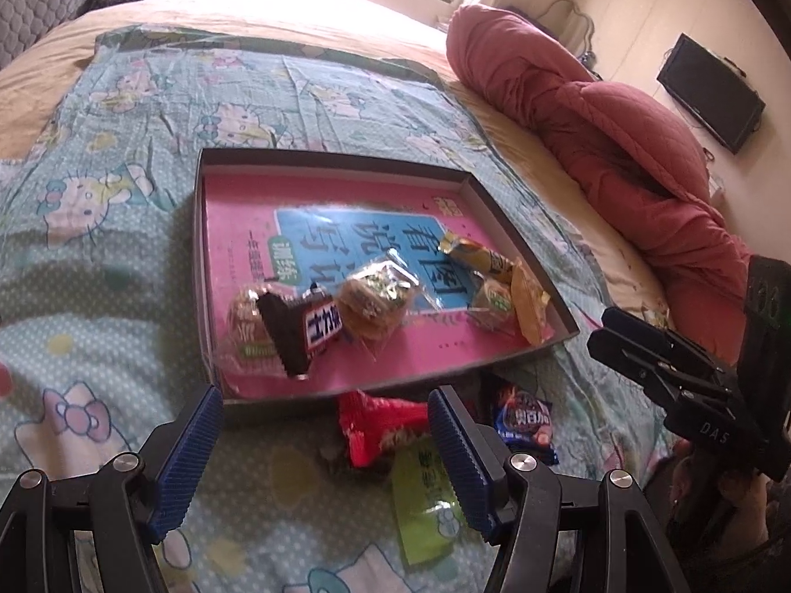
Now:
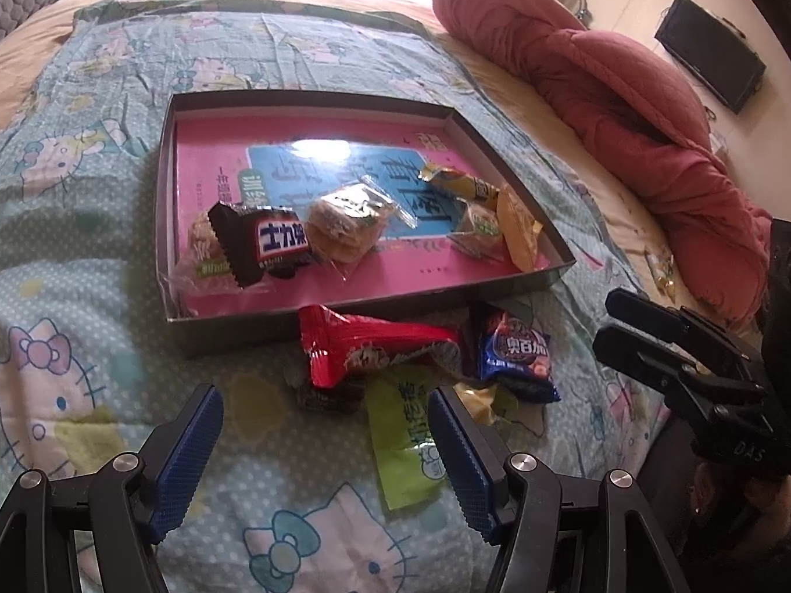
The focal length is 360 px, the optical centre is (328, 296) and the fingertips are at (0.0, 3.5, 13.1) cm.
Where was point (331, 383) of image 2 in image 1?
[367, 461]
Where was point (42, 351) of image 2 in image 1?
[79, 417]
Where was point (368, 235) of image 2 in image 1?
[397, 316]
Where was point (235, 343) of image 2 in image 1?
[273, 417]
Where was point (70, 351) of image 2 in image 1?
[109, 418]
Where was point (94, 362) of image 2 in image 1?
[136, 432]
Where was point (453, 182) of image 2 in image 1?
[470, 255]
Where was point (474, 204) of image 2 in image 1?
[489, 278]
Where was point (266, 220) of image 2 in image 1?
[311, 310]
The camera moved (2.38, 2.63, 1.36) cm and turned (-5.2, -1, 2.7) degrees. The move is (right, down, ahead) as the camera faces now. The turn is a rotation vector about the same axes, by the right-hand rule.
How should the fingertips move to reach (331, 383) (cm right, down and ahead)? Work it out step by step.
Match in image 1: (367, 461)
Lens distortion: too large to triangulate
Depth by eye ≈ 15.1 cm
Right of the camera = (x - centre x) · depth / focal length = (331 - 328) · 15.1 / 360 = 0.1 cm
Down from the camera = (y - centre y) · depth / focal length = (383 - 296) · 15.1 / 360 = 3.6 cm
Offset = (right, down, depth) - fingertips = (0.1, 3.6, 15.1) - (0.0, 3.5, 13.1) = (0.1, 0.1, 2.0) cm
Between the fingers? no
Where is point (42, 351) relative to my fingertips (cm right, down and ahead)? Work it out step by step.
Match in image 1: (79, 417)
Lens distortion: too large to triangulate
Depth by eye ≈ 13.9 cm
Right of the camera ≈ -14.7 cm
Down from the camera ≈ 2.8 cm
Offset = (right, down, depth) - fingertips = (-14.7, 2.8, 13.9) - (0.0, 3.5, 13.1) = (-14.7, -0.7, 0.8) cm
Between the fingers? no
